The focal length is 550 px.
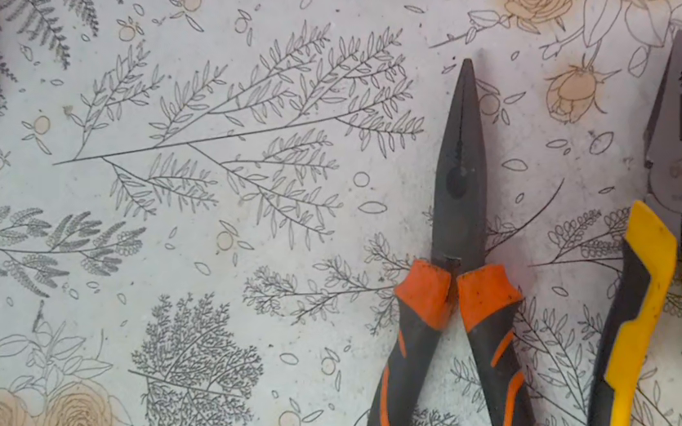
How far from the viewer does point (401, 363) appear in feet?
0.599

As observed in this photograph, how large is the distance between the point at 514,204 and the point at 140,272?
15.9 cm

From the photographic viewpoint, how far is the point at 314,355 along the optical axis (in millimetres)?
216

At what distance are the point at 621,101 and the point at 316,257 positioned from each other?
0.409 ft

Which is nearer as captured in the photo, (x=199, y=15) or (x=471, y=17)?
(x=471, y=17)

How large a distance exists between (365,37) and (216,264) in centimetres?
10.4

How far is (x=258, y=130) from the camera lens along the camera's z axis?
0.782 ft

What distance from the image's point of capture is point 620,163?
0.174 metres

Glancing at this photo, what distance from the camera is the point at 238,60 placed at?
246 millimetres

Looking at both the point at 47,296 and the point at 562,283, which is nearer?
the point at 562,283

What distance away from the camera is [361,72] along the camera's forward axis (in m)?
0.221

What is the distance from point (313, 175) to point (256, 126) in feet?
0.105

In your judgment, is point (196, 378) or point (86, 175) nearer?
point (196, 378)

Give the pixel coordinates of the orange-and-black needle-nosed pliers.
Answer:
(456, 284)

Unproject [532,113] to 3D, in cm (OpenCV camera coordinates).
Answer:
(6.9, -3.3, 18.9)

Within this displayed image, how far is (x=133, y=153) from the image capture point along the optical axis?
26.4 centimetres

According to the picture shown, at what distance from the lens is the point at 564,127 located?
184 mm

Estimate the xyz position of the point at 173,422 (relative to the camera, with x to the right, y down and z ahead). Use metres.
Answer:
(-0.064, 0.079, 0.240)
